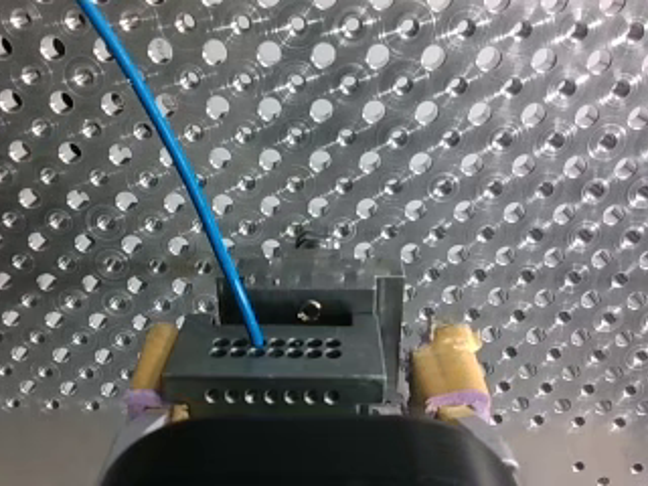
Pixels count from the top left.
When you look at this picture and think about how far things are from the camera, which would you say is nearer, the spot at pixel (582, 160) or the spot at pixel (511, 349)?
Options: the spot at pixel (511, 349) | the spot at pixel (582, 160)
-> the spot at pixel (582, 160)
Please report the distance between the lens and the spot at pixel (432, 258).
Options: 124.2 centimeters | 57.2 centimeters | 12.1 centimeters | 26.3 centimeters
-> 26.3 centimeters
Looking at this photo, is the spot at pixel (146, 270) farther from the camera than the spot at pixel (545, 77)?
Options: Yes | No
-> Yes
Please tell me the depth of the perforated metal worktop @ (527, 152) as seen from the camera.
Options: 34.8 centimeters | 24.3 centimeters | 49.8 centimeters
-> 24.3 centimeters
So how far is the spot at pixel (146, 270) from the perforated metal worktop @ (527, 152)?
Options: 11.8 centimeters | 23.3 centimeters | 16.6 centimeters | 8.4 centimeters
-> 16.6 centimeters
